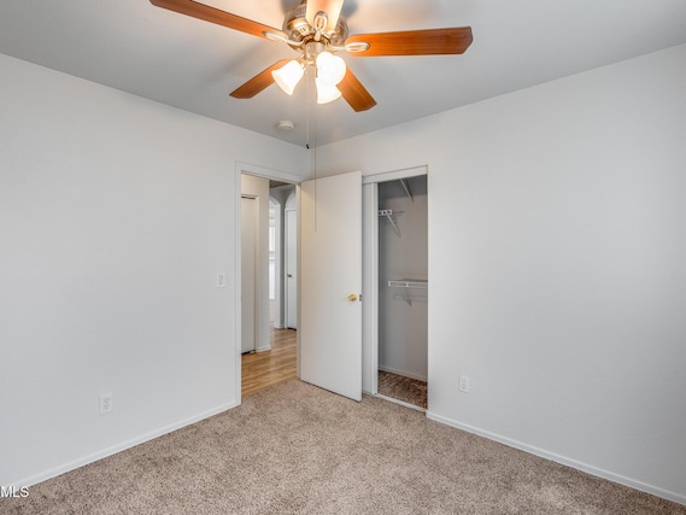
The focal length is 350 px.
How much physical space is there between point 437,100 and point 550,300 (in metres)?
1.54

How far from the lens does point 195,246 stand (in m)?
2.65

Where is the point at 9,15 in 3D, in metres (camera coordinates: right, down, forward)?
(-1.52, -1.10, 1.52)

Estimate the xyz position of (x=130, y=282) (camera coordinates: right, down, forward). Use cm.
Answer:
(-144, 17, 230)

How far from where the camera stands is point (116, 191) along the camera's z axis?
224 cm

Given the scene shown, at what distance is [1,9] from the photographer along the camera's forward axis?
148cm

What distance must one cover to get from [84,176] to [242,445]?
6.60 feet

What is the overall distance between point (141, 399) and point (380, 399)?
1.91 m

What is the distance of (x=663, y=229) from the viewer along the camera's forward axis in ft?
6.34

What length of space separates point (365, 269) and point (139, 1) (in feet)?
7.93

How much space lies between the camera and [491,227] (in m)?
2.49

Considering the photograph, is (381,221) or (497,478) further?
(381,221)

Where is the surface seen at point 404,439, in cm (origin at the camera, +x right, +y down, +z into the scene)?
(42, 126, 244)

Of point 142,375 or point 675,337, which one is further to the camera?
point 142,375

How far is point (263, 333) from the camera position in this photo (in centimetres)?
455

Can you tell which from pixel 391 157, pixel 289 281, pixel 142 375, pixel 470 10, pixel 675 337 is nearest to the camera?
pixel 470 10

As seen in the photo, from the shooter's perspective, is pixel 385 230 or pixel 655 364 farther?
pixel 385 230

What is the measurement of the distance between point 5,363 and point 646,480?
3546 mm

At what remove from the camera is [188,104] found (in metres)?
2.48

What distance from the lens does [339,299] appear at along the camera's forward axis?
3.20 m

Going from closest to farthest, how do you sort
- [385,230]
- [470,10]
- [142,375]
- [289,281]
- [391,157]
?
[470,10] < [142,375] < [391,157] < [385,230] < [289,281]

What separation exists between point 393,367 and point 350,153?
2320 mm

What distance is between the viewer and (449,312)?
2.68 m
